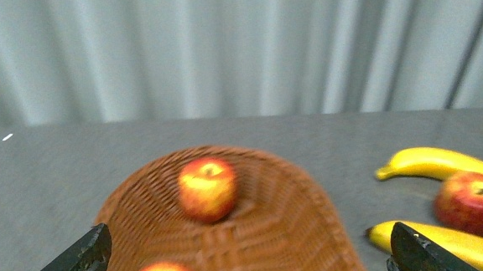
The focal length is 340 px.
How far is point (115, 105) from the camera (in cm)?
62.5
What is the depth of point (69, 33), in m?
0.571
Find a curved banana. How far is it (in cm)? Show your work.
Location: (434, 162)
Endpoints: (429, 147), (429, 176)
Apparent size = 176 - 147 = 29 px
Physical size ≈ 3.9 cm
Distance = focal length * physical size / apparent size = 340 * 3.9 / 29 = 45.7 cm
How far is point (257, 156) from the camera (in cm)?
39.8
